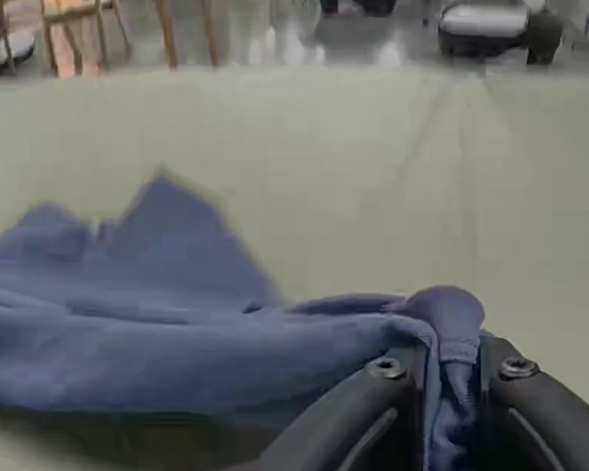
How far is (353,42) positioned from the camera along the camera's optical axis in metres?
2.781

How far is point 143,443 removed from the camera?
304 millimetres

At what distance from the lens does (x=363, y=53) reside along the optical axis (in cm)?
253.4

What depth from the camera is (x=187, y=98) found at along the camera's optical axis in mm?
854

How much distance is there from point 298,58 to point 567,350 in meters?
2.595

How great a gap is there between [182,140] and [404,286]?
460 mm

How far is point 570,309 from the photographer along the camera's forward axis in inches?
12.63

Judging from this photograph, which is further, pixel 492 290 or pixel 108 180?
pixel 108 180

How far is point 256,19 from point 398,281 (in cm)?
390.7

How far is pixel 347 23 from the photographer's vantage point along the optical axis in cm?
329.4

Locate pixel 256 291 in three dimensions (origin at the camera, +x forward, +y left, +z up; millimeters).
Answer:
(405, 37, -52)

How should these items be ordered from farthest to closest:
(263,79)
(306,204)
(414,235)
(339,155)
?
(263,79) > (339,155) > (306,204) > (414,235)

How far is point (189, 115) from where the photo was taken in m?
0.777

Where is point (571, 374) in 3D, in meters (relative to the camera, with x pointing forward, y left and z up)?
(0.273, -0.200, -0.117)

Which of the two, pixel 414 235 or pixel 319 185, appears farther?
pixel 319 185

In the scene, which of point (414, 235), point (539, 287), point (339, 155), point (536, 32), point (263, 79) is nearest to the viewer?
point (539, 287)

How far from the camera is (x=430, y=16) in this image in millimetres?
3268

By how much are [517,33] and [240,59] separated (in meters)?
1.750

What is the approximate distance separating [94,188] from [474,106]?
633 mm

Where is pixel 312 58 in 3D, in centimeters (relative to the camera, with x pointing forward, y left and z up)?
(256.6, -6.9, 109.5)

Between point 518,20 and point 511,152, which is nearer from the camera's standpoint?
point 511,152

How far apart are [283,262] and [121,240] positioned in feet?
0.642

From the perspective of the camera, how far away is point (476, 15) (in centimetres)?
192.3
